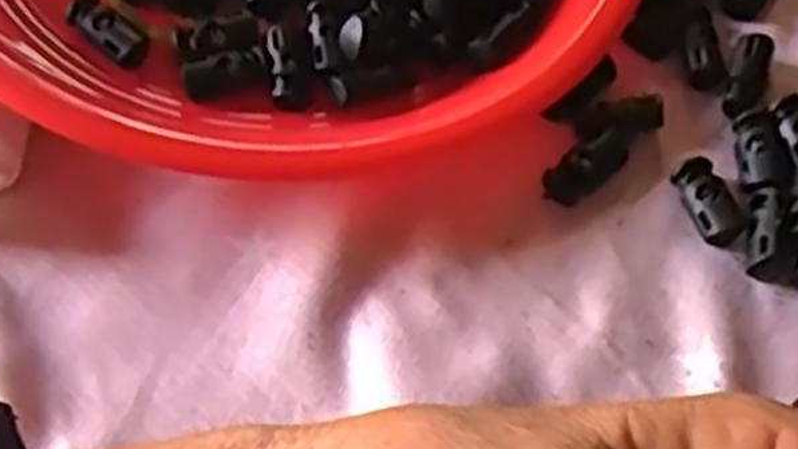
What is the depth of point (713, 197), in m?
0.32
